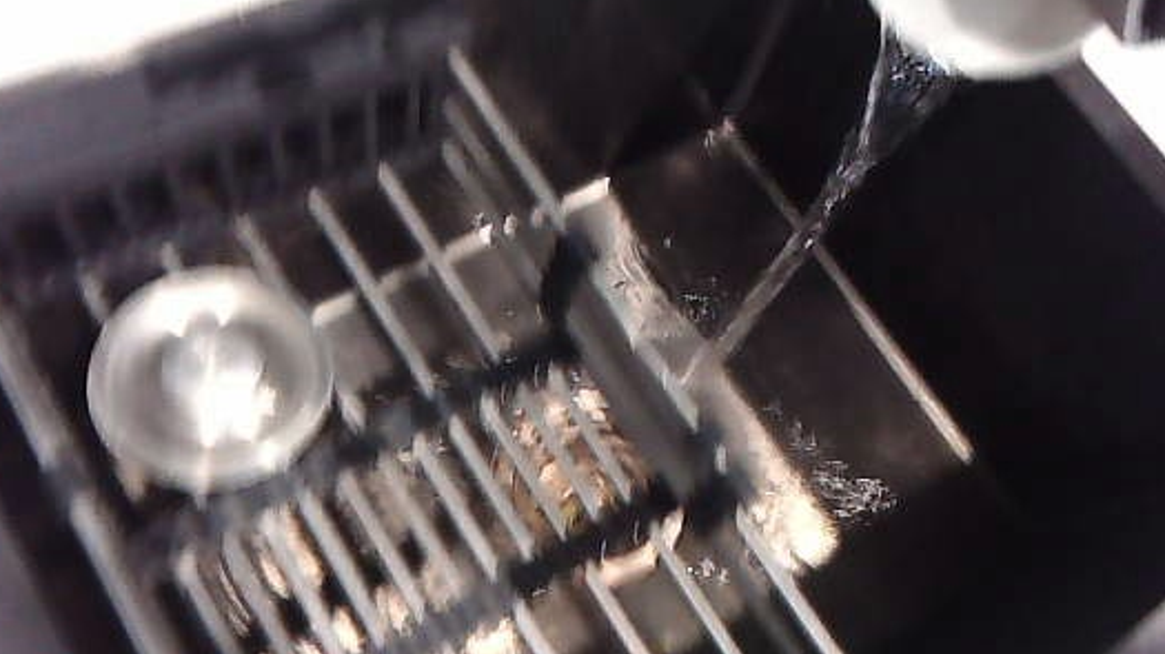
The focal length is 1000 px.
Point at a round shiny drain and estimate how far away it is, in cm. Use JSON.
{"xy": [209, 380], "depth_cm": 38.1}
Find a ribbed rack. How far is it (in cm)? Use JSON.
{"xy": [498, 508], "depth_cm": 40.4}
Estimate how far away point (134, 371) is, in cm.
38.1
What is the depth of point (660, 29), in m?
0.524
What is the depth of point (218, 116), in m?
0.363
